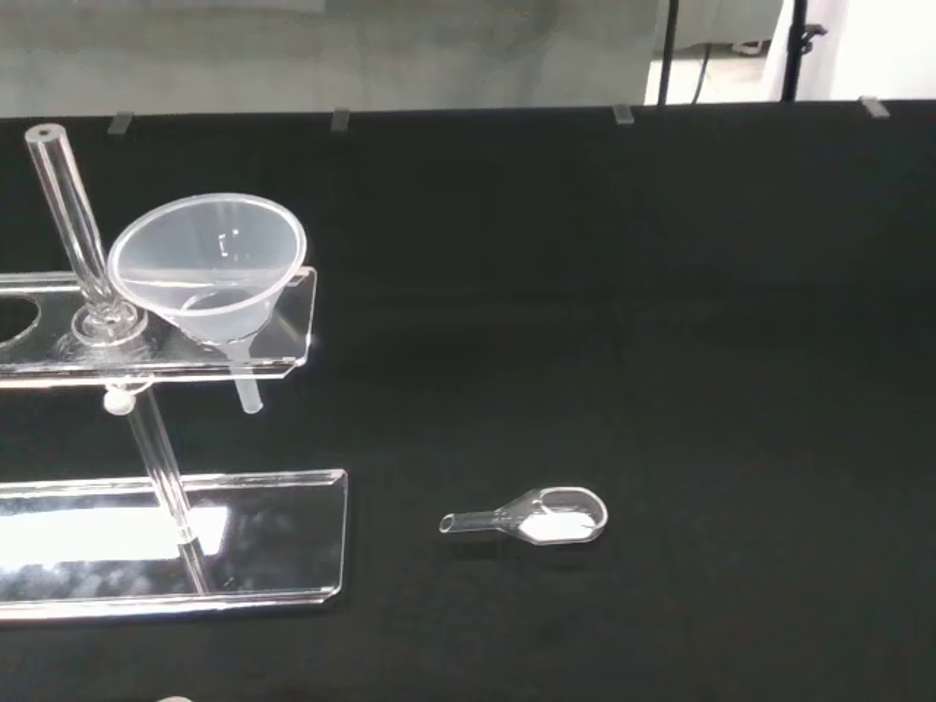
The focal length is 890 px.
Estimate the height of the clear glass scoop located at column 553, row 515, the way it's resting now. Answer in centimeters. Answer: Approx. 2.1 cm
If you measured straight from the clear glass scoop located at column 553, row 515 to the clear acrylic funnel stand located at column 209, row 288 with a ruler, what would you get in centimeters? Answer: Approx. 25.9 cm
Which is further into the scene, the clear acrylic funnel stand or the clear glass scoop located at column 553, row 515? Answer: The clear glass scoop
